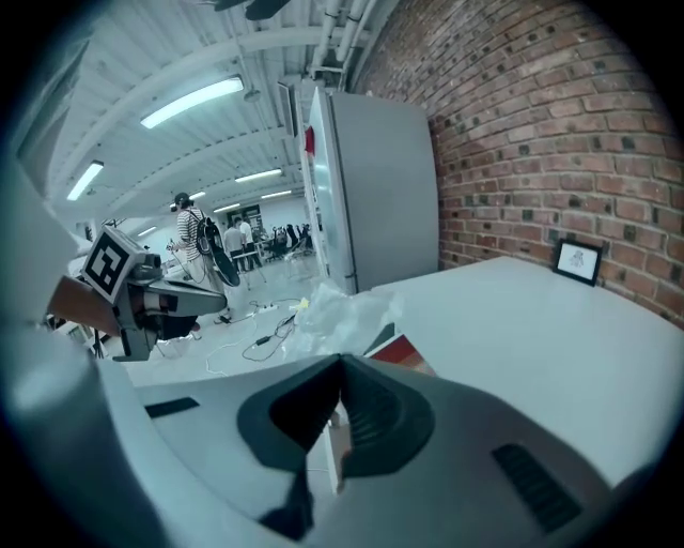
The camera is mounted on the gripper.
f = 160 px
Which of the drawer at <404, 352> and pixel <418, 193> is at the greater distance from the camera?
pixel <418, 193>
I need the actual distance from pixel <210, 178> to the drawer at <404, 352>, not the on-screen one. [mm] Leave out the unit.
5132
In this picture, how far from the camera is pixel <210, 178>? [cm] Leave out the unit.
298.7
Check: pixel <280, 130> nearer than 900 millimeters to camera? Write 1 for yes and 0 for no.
0
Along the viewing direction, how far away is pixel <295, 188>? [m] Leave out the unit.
3.716
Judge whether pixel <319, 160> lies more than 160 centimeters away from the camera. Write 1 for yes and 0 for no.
0
